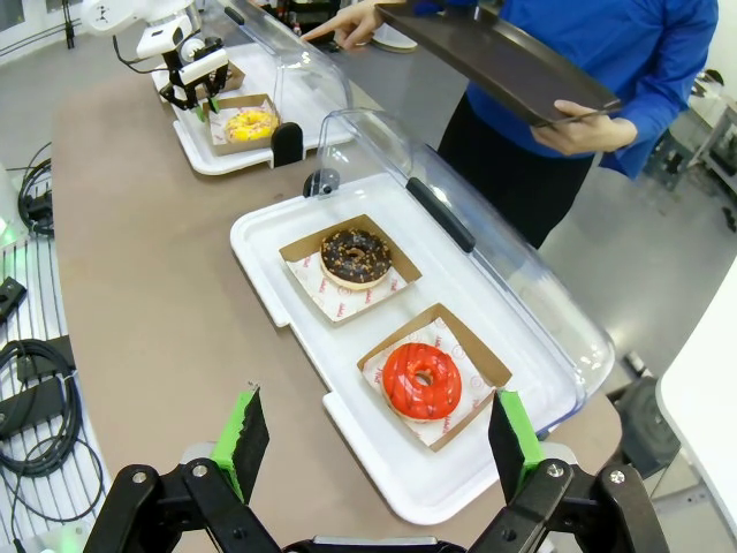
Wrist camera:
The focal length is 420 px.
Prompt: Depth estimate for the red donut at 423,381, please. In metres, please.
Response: About 0.452 metres

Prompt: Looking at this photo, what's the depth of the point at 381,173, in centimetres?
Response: About 65.0 centimetres

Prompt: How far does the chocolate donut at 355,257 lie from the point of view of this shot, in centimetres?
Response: About 53.9 centimetres

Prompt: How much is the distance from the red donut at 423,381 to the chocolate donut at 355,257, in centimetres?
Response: About 18.5 centimetres

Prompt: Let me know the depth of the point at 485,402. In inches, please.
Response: About 18.1 inches

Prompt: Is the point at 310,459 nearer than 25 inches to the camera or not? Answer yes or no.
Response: Yes

